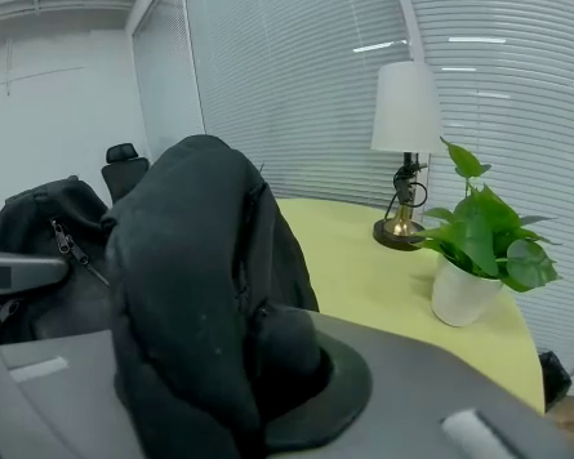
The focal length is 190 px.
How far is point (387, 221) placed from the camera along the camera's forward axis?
492 mm

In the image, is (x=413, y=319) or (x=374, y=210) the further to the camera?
(x=374, y=210)

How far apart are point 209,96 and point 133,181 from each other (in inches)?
54.39

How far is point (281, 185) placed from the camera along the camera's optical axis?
90.5 cm

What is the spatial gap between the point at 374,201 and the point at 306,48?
24.82 inches

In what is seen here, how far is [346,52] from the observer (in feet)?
1.664

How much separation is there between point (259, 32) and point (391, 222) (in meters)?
0.906

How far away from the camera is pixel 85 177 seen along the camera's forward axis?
4.227ft

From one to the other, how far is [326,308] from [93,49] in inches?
111.20

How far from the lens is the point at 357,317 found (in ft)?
0.962

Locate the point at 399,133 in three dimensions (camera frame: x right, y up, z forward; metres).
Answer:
(0.224, 0.177, 0.336)

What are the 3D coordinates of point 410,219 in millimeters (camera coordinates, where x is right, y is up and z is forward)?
(303, 17, 454)

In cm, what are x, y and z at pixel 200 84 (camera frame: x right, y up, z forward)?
(-48.5, 86.0, 88.4)

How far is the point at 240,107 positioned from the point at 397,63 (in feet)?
2.514

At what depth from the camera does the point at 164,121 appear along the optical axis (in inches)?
49.31

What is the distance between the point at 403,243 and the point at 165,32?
6.142 ft

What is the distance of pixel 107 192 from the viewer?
1.512m

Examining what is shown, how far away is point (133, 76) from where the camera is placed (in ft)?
4.116

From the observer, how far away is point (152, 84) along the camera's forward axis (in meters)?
1.139

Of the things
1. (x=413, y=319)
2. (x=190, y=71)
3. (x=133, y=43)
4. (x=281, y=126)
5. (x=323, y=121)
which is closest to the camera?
(x=413, y=319)

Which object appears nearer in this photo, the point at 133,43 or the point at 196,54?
the point at 196,54

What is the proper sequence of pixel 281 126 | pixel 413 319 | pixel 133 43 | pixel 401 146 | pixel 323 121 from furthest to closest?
1. pixel 133 43
2. pixel 281 126
3. pixel 323 121
4. pixel 401 146
5. pixel 413 319

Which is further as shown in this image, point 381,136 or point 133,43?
point 133,43
